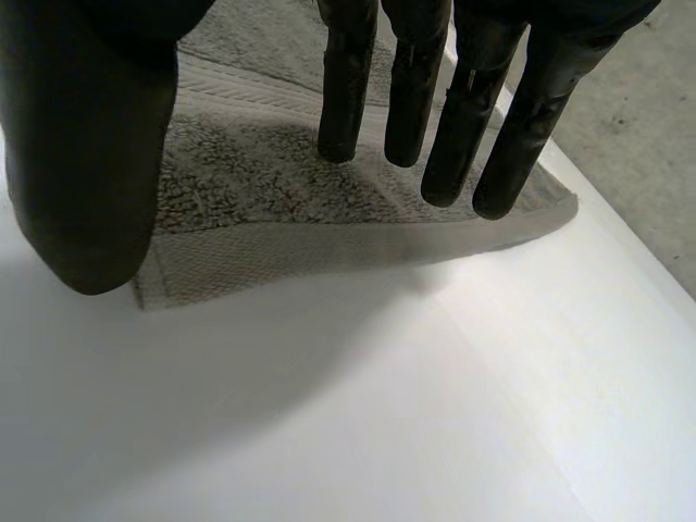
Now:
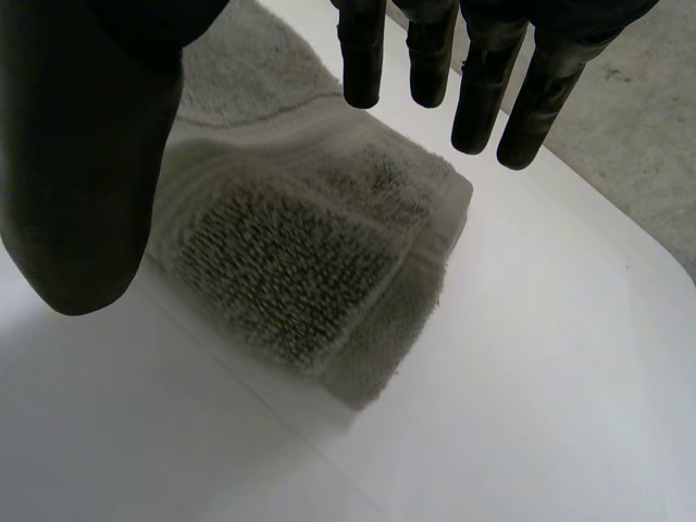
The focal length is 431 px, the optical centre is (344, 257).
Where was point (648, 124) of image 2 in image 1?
out of view
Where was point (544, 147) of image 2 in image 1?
[672, 277]
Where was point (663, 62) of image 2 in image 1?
out of view
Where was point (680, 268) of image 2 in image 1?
out of view
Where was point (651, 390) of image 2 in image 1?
out of view
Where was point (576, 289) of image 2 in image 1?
out of view
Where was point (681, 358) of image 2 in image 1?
out of view
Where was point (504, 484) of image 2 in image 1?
out of view
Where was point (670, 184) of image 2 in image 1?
out of view
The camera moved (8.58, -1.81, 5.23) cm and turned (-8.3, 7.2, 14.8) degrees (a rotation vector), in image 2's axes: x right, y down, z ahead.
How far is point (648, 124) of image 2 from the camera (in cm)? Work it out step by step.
Match in image 1: out of view, so can't triangulate
Depth ≈ 50.1 cm
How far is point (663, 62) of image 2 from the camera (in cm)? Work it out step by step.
Match in image 1: out of view, so can't triangulate
Depth ≈ 47.0 cm
